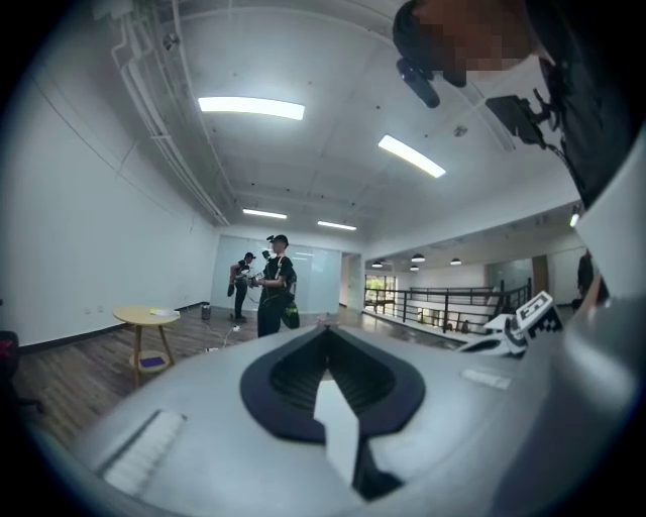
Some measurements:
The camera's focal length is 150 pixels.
**Could you estimate how far pixel 359,203 is from the camera? Tell me briefly.**
Close to 13.9 feet.

**I need the depth offset of pixel 348,196 relative to pixel 291,157, please. Answer in a sentence.**
Pixel 348,196 is 4.2 feet farther back.

**Can you tell if pixel 386,293 is more than 10 feet away from the camera? Reply YES or NO.**
YES.

**Depth-wise, which is further back, pixel 342,270 or pixel 361,160? Answer in a sentence.**
That would be pixel 342,270.

**Depth to pixel 295,192, please. Answer in a sentence.**
Pixel 295,192 sits about 12.8 feet away.

**Can you measure pixel 348,196 to pixel 342,270? Tell me briefly.**
Approximately 9.2 feet.

